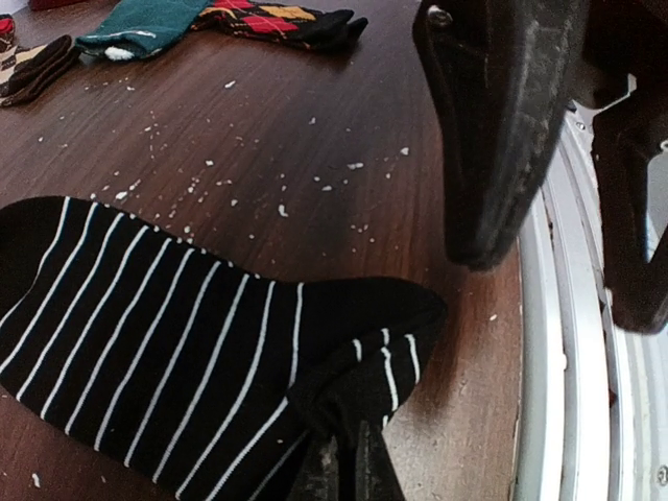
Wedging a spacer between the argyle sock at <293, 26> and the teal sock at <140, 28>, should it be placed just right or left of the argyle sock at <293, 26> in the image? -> left
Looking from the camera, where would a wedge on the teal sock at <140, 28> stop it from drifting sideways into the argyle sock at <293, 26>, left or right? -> right
